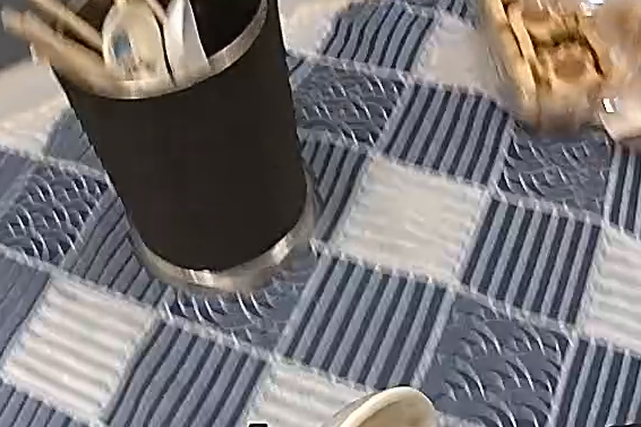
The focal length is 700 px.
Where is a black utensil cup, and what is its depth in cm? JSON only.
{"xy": [202, 153], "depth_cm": 30.7}
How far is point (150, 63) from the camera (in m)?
0.308
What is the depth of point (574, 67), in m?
0.411
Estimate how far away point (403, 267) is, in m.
0.395
